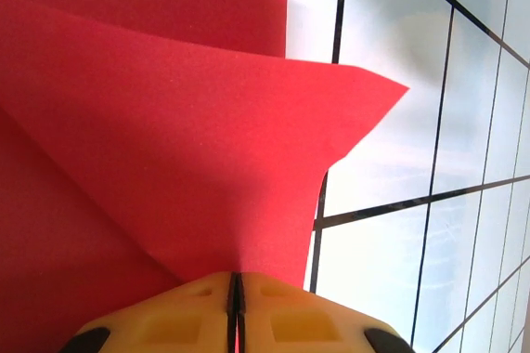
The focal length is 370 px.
1. left shift needed to align gripper with the red paper located at (x=122, y=163)?
yes
2. Find how much the red paper located at (x=122, y=163) is above or below the end effector axis, per the wrist camera. Give it in cm. Tell me briefly.
Jog 3.9 cm up.
